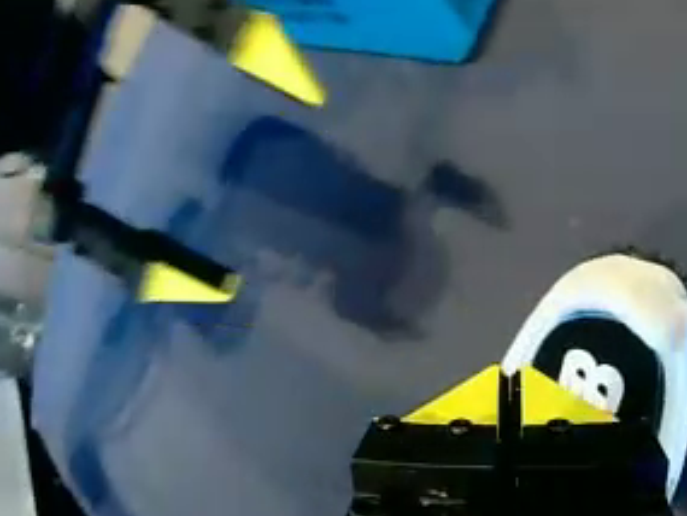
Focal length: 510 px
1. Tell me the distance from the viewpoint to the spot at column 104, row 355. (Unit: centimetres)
58.5 cm
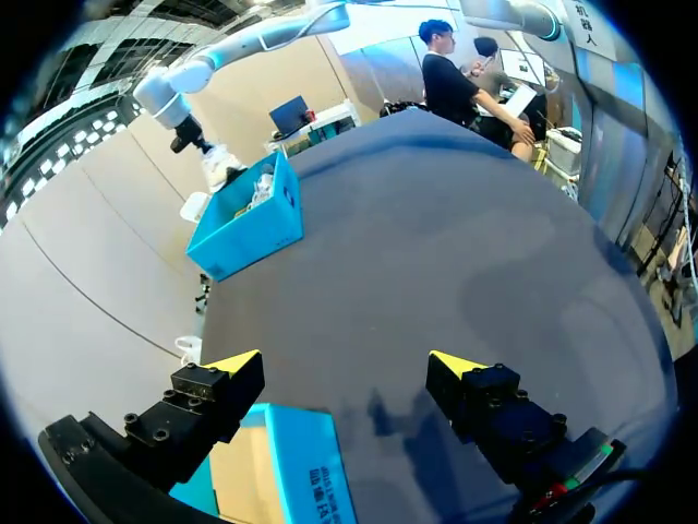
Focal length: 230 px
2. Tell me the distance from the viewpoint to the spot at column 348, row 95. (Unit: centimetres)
185.5 cm
